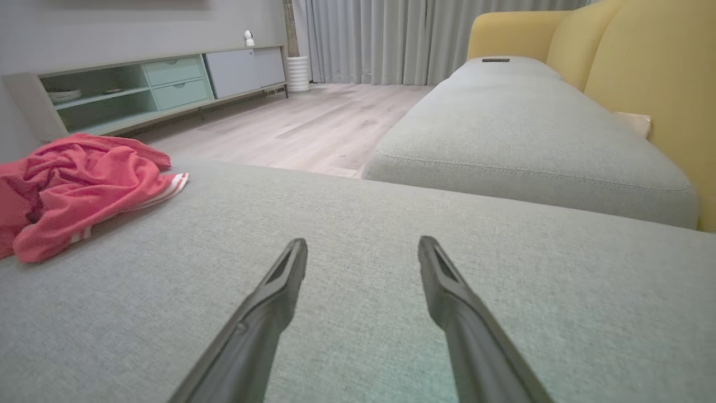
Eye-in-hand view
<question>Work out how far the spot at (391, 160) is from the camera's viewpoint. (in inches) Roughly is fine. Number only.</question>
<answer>21</answer>
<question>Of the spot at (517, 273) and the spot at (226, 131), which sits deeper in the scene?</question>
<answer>spot at (226, 131)</answer>
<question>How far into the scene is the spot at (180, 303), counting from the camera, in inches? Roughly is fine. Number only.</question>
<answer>7</answer>
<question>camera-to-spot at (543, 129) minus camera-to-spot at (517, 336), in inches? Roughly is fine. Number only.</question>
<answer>15</answer>
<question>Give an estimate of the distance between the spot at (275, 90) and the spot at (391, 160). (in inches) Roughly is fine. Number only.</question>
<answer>121</answer>
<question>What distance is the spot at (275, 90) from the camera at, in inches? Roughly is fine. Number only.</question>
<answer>122</answer>
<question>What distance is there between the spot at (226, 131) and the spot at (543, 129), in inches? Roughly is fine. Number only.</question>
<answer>77</answer>
